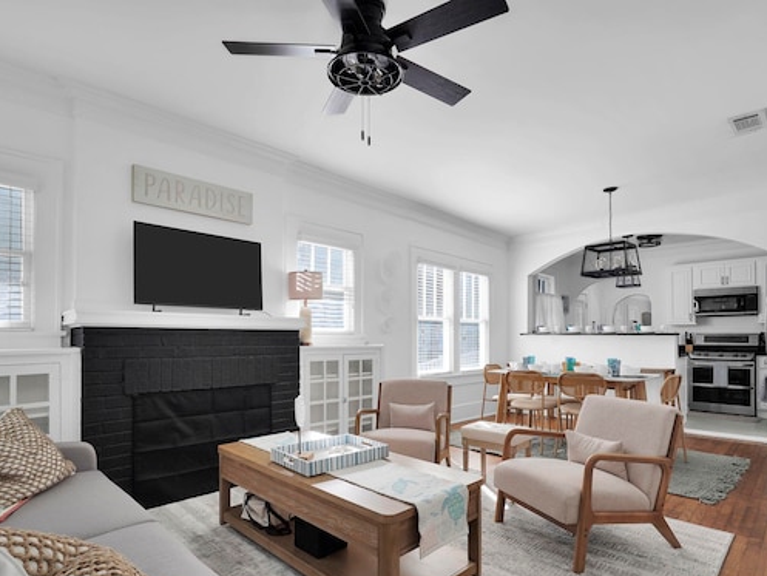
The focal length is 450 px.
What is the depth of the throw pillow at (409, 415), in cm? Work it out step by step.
Edges: (389, 416), (434, 416)
True span: about 38.2 cm
Span in pixels = 434 - 389 = 45 px
Distance from the camera = focal length * true span / span in pixels = 450 * 38.2 / 45 = 382.0 cm
